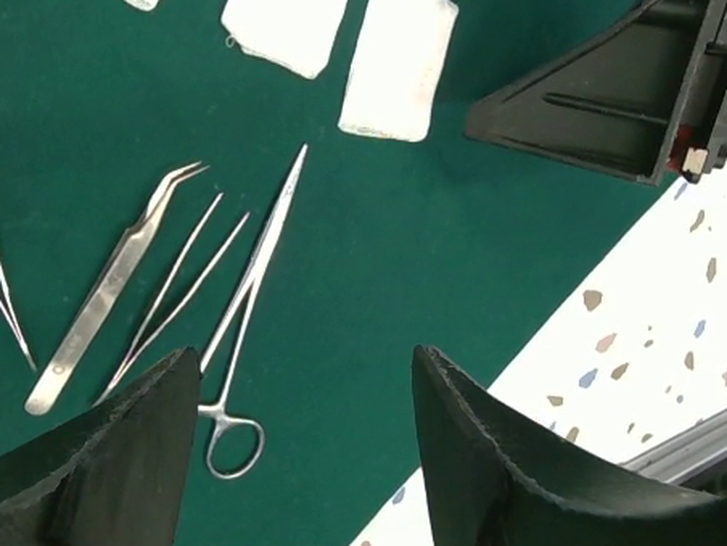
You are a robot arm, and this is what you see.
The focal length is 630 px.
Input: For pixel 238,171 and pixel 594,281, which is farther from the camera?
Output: pixel 594,281
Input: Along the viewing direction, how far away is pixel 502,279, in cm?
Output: approximately 35.8 cm
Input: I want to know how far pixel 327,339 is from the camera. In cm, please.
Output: approximately 30.7 cm
